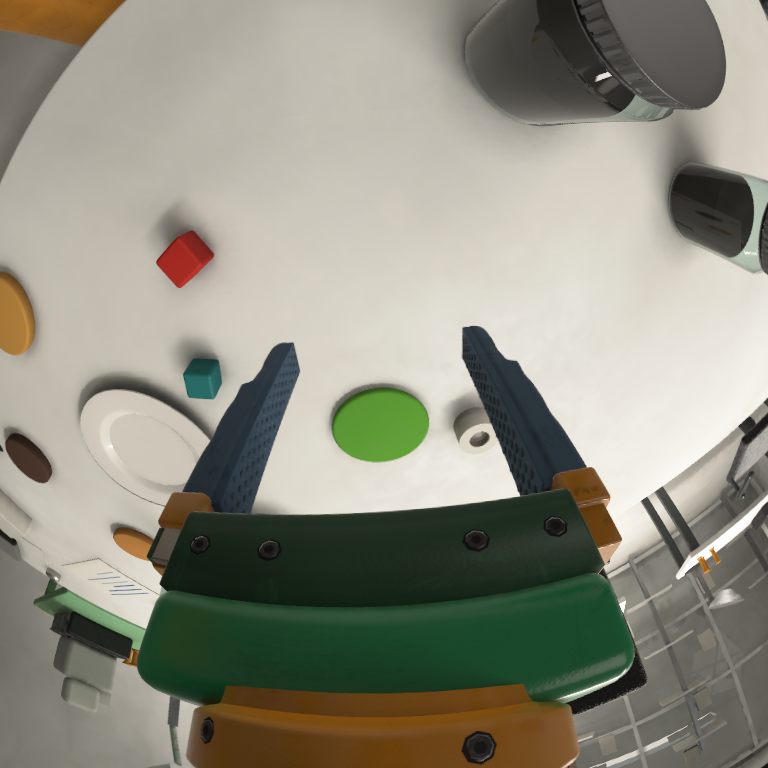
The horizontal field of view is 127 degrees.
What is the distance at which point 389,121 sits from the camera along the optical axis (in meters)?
0.196

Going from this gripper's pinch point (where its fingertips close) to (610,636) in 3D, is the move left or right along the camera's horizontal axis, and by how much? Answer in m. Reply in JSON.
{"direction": "right", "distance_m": 0.036}

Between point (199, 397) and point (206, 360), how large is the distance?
3.4 centimetres

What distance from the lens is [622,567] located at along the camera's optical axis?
3035 millimetres

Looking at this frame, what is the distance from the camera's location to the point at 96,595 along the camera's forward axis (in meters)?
0.708

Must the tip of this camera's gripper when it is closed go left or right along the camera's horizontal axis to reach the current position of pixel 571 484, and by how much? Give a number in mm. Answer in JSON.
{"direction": "right", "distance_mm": 47}

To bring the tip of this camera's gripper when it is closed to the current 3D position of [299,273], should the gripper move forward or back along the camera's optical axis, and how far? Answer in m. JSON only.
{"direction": "forward", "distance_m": 0.090}

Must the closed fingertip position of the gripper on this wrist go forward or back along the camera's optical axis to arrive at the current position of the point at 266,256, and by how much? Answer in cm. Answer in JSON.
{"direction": "forward", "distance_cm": 7.8}

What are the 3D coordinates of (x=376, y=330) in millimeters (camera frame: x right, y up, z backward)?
(-6, 45, -293)

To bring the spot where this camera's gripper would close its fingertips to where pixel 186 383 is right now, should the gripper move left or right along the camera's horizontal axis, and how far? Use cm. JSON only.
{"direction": "left", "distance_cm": 17.1}

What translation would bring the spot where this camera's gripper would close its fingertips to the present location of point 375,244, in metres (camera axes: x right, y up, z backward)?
(-0.004, 0.089, -0.083)

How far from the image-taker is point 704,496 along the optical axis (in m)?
2.486

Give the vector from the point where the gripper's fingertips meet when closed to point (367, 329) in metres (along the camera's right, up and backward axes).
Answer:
(-0.011, 0.029, -0.124)

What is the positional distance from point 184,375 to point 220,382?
3.8 centimetres

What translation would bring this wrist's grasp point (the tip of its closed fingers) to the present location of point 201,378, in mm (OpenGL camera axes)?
(-154, -12, -103)

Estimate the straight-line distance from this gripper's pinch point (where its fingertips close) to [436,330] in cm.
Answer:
14.2

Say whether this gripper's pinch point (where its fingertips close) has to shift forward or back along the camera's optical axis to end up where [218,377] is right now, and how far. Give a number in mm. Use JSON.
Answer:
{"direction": "forward", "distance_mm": 124}

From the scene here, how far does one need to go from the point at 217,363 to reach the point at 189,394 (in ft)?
0.126

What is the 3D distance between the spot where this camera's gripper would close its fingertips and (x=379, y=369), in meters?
0.148

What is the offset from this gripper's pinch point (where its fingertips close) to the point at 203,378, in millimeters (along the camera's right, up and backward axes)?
(-152, -12, -103)
